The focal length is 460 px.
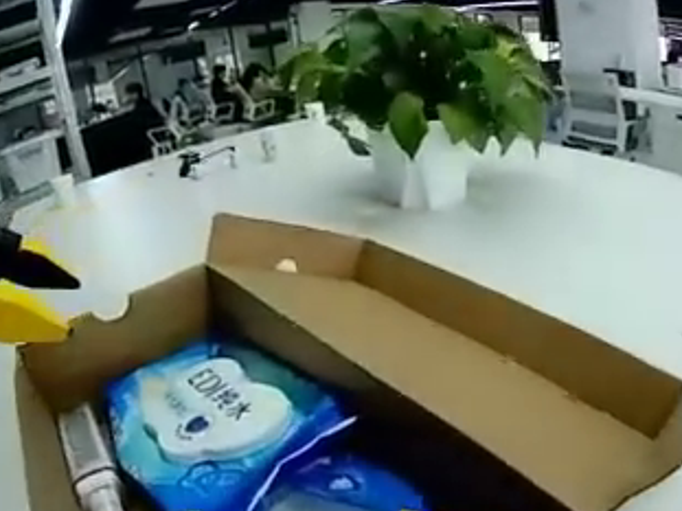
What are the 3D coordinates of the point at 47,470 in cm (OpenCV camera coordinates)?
(-14.8, 10.5, 18.0)

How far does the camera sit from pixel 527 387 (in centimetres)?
24.8

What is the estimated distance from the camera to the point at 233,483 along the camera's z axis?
19.0 cm

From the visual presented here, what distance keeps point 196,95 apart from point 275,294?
6351mm

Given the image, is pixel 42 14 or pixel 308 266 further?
pixel 42 14

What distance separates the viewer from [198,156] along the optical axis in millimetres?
1277

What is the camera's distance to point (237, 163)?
3.768ft

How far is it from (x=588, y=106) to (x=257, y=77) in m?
4.226

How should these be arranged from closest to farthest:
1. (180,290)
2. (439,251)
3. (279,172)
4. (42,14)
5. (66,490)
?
1. (66,490)
2. (180,290)
3. (439,251)
4. (279,172)
5. (42,14)

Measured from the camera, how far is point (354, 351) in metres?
0.215

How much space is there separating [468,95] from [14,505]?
61.9 cm

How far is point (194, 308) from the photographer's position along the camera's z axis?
32.2 cm

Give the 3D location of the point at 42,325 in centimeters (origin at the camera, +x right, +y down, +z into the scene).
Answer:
(-11.9, 2.5, 15.6)

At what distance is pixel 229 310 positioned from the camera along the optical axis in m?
0.306

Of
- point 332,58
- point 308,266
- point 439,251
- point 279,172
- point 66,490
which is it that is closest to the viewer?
point 66,490

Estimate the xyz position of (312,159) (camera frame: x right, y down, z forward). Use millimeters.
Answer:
(-64, -227, 1065)

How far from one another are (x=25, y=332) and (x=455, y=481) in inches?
7.13

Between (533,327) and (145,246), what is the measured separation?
56.8 centimetres

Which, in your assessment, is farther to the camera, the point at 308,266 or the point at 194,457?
the point at 308,266

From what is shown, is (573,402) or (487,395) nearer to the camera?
(487,395)

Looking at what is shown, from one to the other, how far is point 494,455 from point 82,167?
7.018 feet

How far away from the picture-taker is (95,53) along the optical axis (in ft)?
17.697

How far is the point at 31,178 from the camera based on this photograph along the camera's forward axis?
181.6cm
